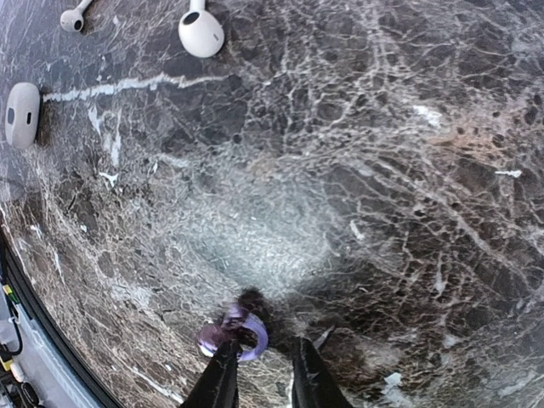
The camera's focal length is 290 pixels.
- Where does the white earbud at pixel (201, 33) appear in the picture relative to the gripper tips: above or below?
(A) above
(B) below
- A
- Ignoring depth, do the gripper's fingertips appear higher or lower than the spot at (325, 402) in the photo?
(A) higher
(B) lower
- A
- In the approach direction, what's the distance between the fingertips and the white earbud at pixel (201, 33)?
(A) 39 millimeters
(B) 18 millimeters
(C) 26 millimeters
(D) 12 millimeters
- A
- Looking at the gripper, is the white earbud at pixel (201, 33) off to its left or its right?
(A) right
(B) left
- B
